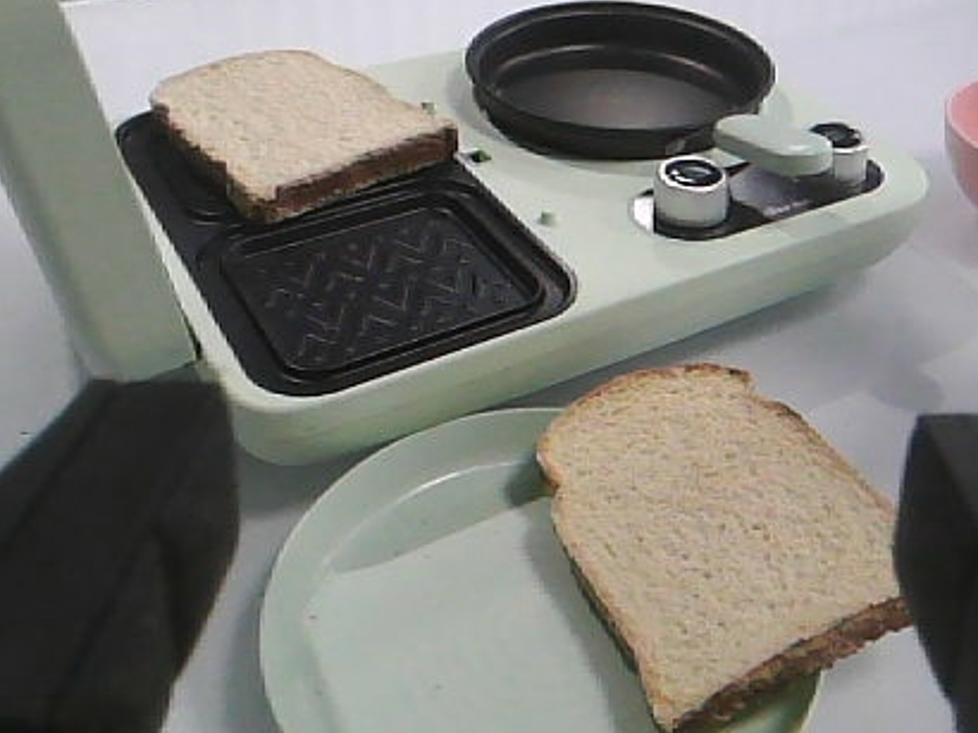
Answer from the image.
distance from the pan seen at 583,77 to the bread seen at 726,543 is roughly 32.2 cm
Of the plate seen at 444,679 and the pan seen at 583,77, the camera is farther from the pan.
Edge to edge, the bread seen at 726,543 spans 10.4 cm.
